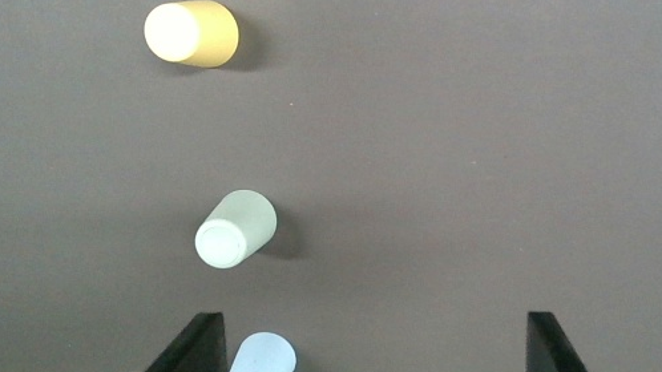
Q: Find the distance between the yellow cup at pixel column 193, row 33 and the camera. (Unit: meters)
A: I'd estimate 0.507 meters.
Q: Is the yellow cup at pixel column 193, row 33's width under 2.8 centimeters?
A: No.
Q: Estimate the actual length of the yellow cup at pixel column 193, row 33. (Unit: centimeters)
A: It comes to about 10.1 centimeters.
